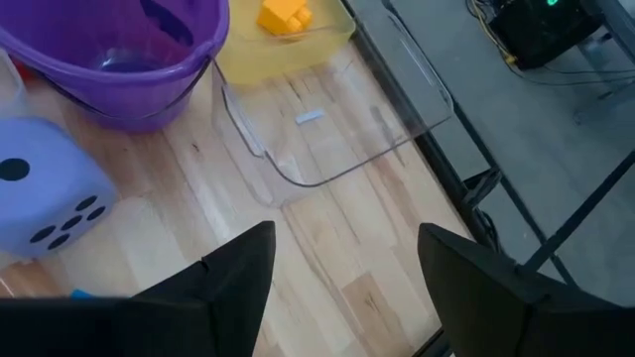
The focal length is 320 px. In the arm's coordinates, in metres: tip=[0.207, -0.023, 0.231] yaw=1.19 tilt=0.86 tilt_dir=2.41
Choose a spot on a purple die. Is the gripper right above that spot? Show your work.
Purple die: pixel (45, 202)
Spot straight below the gripper: (234, 294)
Gap right in the picture ~ -0.147 m
Gap up in the picture ~ 0.047 m
Picture right, in the arm's axes = (cos(yaw), sin(yaw)) = (cos(1.19), sin(1.19)) = (0.372, 0.928)
Picture up, in the arm's axes = (-sin(yaw), cos(yaw)) = (-0.928, 0.372)
Move = gap right * picture right + gap up * picture up = -0.147 * (0.372, 0.928) + 0.047 * (-0.928, 0.372) = (-0.098, -0.119) m
Target = tip + move = (0.207, -0.023) + (-0.098, -0.119) = (0.109, -0.142) m
Distance to move = sqrt((-0.098)**2 + (-0.119)**2) = 0.154 m
Lined up (within 0.02 m)? 0.154 >= 0.02, so no
